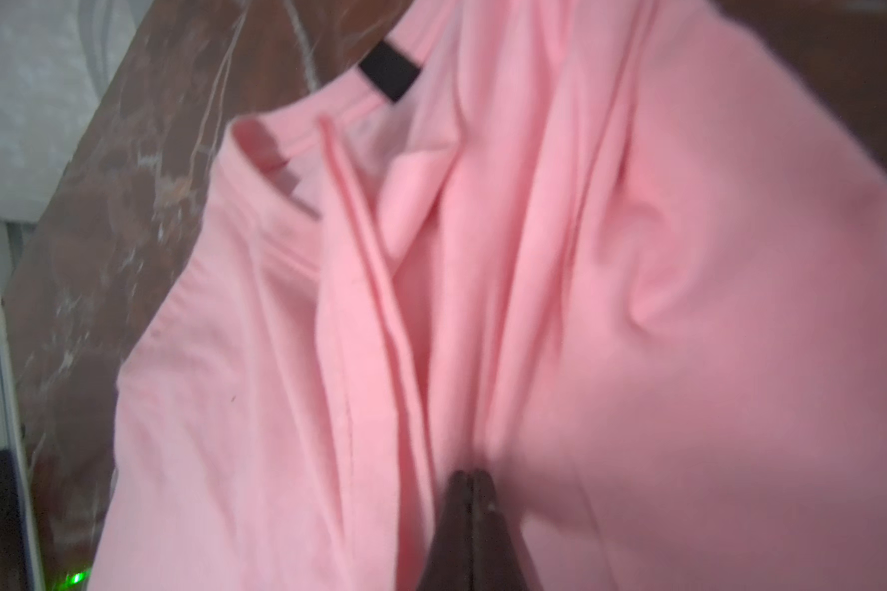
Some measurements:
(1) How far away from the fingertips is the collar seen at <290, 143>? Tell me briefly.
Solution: The gap between the jaw tips and the collar seen at <290, 143> is about 0.143 m.
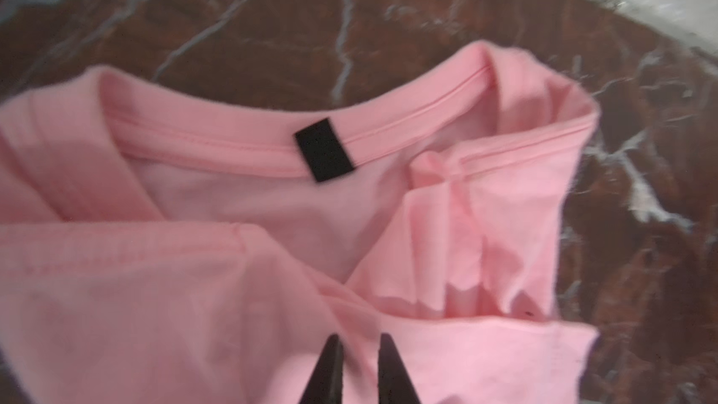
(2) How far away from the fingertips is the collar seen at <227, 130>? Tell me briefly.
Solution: The gap between the jaw tips and the collar seen at <227, 130> is about 0.085 m.
